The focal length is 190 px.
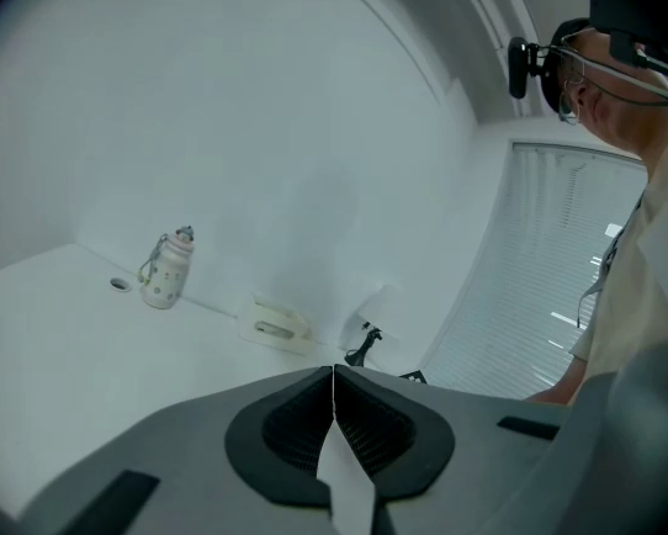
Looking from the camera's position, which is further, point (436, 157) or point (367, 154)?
point (436, 157)

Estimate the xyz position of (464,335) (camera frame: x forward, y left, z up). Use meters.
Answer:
(0.716, -0.580, -0.301)

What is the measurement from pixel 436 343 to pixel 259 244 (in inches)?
33.77

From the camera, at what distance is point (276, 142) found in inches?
19.20

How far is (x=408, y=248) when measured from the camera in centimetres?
89.1

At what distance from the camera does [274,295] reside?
2.013 ft

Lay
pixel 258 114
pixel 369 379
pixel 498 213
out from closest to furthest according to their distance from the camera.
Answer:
pixel 369 379 < pixel 258 114 < pixel 498 213

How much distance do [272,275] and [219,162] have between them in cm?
37.2

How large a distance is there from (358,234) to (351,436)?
684 millimetres

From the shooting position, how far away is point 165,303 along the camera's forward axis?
35.7 centimetres

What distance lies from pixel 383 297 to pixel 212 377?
0.69m

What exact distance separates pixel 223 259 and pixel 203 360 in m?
0.29

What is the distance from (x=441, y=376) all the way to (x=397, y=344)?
25.8cm

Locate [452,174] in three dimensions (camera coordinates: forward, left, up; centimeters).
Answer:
(96.6, -71.3, 56.2)

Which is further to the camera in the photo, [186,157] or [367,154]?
[367,154]

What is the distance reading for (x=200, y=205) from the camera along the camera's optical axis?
0.43 m

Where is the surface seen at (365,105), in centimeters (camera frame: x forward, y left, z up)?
(59.3, -12.3, 62.4)

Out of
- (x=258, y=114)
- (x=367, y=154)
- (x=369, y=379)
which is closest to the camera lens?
(x=369, y=379)

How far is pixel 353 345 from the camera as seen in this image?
86.0cm

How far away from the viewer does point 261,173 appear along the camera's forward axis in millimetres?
494

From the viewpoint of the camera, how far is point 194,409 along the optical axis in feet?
0.17

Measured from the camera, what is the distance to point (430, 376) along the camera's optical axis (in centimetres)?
73.1
